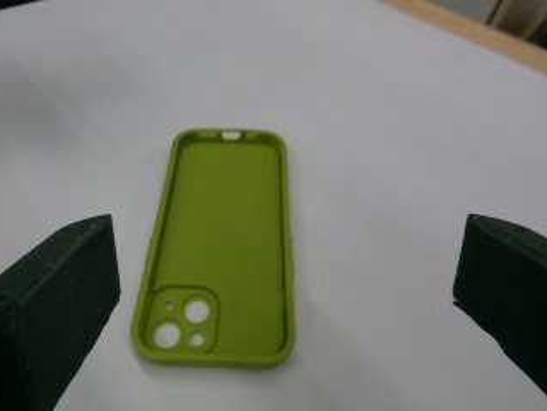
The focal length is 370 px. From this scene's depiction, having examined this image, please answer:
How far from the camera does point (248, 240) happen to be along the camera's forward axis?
0.703 ft

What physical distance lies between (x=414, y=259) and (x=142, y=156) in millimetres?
186

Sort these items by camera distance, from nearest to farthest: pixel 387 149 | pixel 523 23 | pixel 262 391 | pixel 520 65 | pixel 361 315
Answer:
1. pixel 262 391
2. pixel 361 315
3. pixel 387 149
4. pixel 520 65
5. pixel 523 23

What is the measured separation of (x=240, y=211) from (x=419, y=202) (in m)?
0.116

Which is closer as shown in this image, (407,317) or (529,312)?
(529,312)

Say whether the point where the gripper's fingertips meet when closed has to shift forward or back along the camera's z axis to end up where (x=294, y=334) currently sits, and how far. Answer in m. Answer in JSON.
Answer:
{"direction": "forward", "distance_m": 0.067}

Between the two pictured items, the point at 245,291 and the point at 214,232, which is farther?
the point at 214,232

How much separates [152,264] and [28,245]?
7.5 centimetres

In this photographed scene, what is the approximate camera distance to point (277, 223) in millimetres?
223

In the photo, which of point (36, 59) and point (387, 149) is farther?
point (36, 59)

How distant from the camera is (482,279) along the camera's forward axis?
86 millimetres

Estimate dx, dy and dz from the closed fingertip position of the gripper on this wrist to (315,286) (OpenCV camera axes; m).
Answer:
(0.020, 0.035, 0.089)

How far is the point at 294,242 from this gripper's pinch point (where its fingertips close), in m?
0.107

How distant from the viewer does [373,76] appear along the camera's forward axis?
1.093 feet

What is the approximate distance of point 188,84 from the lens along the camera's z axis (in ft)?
1.006

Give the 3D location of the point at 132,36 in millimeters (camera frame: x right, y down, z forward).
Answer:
(-136, -162, 348)

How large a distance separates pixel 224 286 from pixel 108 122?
0.162 m

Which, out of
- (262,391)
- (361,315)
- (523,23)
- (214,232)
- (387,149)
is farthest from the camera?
(523,23)

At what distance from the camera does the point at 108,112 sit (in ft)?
0.910

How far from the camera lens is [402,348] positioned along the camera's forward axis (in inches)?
7.30

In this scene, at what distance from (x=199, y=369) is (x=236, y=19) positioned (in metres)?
0.342

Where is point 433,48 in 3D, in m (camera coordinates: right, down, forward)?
(0.156, -0.153, 0.371)

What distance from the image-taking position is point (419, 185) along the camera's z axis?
10.02 inches

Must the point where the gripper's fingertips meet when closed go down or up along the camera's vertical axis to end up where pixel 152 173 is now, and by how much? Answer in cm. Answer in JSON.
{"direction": "up", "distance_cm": 2.9}

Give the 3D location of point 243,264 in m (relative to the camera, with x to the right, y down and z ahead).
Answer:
(-0.017, 0.033, 0.204)

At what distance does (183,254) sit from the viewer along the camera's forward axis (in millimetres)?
205

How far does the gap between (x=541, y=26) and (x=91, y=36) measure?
1.951 metres
